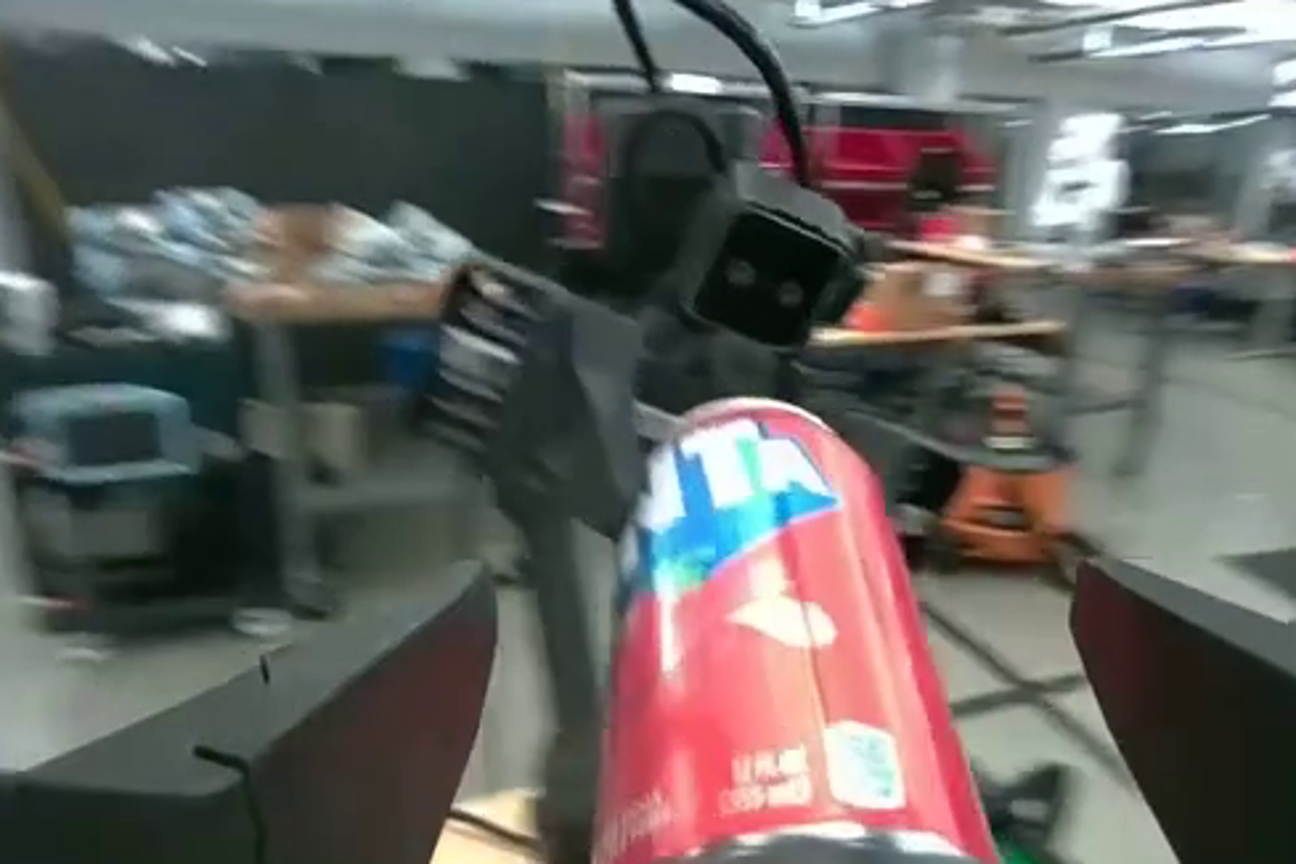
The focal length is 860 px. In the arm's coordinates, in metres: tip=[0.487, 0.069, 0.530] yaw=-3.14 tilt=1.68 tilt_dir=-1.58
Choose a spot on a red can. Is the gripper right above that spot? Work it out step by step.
Red can: at (785, 775)
Where the gripper would land: (789, 777)
Offset right in the picture ≈ 0.000 m
Offset up in the picture ≈ 0.001 m
Picture right, in the arm's axes = (cos(yaw), sin(yaw)) = (cos(-3.14), sin(-3.14)) = (-1.000, -0.002)
Picture up, in the arm's axes = (-sin(yaw), cos(yaw)) = (0.002, -1.000)
Move = offset right × picture right + offset up × picture up = 0.000 × (-1.000, -0.002) + 0.001 × (0.002, -1.000) = (0.000, -0.001) m
Goal = tip + move = (0.487, 0.069) + (0.000, -0.001) = (0.487, 0.068) m
Distance to move = √(0.000² + (-0.001)²) = 0.001 m
Lined up (within 0.02 m)? 0.001 < 0.02, so yes
